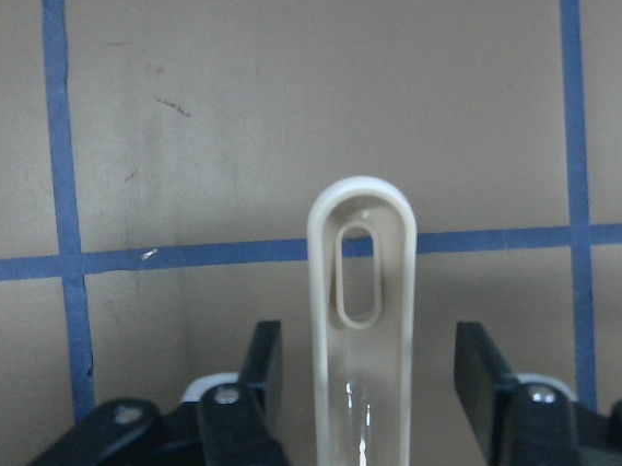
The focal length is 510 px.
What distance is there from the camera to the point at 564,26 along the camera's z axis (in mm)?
236

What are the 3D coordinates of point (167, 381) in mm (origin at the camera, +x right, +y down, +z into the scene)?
(-65, 68, 234)

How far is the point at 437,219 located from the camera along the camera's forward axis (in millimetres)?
235

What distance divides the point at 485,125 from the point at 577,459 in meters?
0.18

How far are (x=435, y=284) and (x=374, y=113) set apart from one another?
3.36 inches

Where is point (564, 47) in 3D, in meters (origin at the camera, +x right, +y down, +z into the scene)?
(0.121, -0.088, 0.236)

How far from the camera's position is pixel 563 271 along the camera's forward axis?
0.23m

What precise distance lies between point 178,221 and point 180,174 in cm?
2.2

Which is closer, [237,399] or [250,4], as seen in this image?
[237,399]

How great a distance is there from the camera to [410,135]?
235mm

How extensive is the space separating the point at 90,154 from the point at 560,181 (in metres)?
0.22

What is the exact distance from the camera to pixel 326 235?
18.1cm

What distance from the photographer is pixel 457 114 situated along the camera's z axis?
0.772ft

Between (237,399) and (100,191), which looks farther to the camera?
(100,191)

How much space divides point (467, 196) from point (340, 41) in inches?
3.70

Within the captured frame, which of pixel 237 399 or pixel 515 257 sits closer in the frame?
pixel 237 399

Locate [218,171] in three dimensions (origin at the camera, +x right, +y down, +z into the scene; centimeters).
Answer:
(-4.3, -2.8, 23.5)

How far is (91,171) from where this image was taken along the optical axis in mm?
235

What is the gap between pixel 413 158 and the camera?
235 millimetres

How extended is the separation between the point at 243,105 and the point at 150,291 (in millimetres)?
95

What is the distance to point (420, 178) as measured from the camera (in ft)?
0.77
